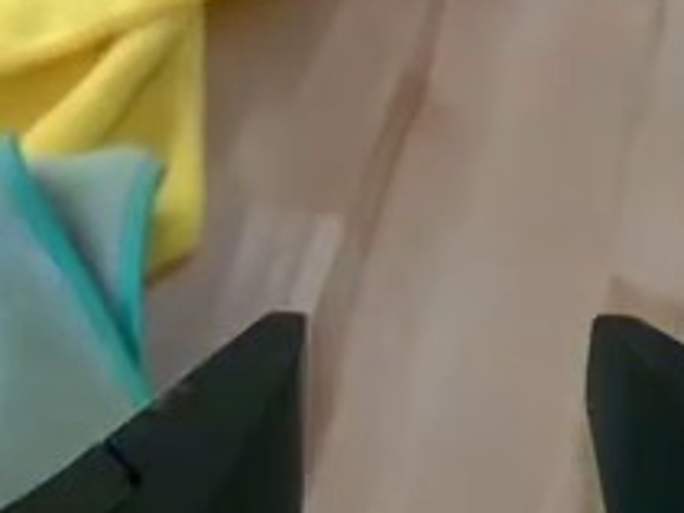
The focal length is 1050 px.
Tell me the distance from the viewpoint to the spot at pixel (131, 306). Close to 296 millimeters.
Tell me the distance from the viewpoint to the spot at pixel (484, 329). Close to 350 millimeters.
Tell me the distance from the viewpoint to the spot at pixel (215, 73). Close to 361 millimeters.
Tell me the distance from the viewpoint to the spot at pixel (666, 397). Close to 86 millimeters.
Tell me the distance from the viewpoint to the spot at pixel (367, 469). Close to 326 millimeters.
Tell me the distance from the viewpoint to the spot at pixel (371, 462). Close to 327 millimeters.
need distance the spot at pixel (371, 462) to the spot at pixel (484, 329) They're about 59 millimeters apart.
